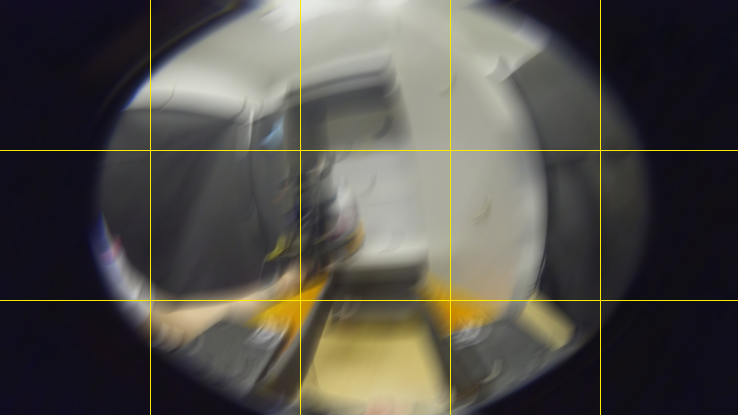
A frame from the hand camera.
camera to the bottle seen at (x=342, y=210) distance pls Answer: ~40.3 cm
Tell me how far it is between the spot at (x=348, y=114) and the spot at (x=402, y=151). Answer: ~27.9 cm
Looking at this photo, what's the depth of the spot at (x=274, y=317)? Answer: ~8.1 cm
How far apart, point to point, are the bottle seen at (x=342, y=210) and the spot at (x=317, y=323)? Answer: ~32.0 cm
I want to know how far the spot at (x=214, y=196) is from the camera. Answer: ~69.9 cm
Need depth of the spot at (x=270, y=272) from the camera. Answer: ~95.4 cm
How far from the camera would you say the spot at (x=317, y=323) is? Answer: ~9.6 cm
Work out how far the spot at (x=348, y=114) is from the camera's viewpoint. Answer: ~63.7 cm
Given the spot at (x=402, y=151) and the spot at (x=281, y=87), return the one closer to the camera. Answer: the spot at (x=402, y=151)
